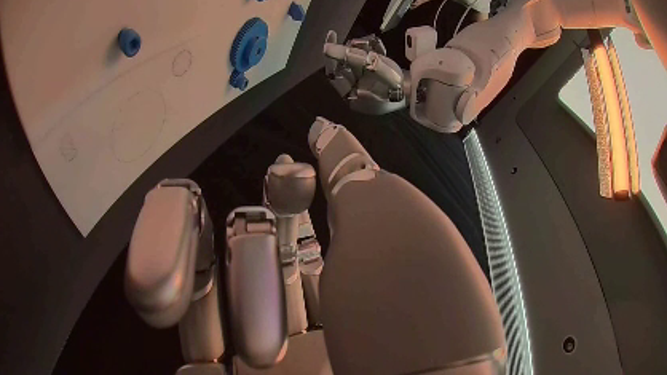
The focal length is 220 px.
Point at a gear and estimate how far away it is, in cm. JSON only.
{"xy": [252, 40], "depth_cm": 22.1}
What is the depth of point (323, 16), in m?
0.407
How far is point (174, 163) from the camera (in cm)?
24.2
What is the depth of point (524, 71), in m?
2.095
